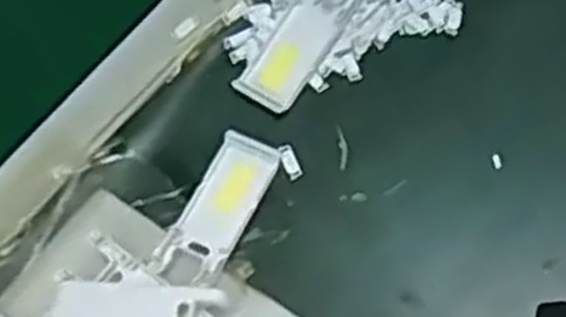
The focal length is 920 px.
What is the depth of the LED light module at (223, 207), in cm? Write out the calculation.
Edges: (246, 135), (162, 274)
Actual span ≈ 10.3 cm
Apparent span = √((246 - 162)² + (274 - 135)²) = 162 px
Distance = focal length · actual span / apparent span = 920 · 10.3 / 162 = 58.5 cm
